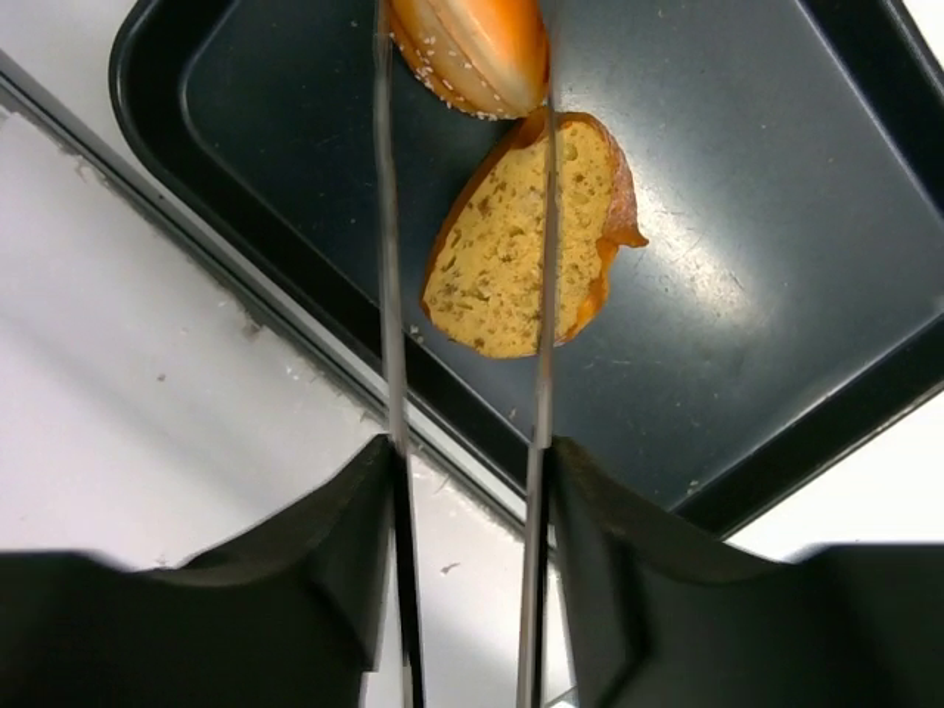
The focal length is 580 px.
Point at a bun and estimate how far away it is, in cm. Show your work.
Location: (477, 52)
Edge pixels: (406, 59), (547, 59)
Apparent size = 547 − 406 = 141 px
Actual size ≈ 4.8 cm
Distance from the camera = focal length × actual size ÷ apparent size = 580 × 4.8 ÷ 141 = 19.7 cm
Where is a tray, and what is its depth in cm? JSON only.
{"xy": [758, 339], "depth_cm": 27.5}
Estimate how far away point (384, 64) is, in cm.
22.9
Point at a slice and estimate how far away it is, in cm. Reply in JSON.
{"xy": [483, 272], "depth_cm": 23.9}
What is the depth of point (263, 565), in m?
0.068
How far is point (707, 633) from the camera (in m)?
0.050
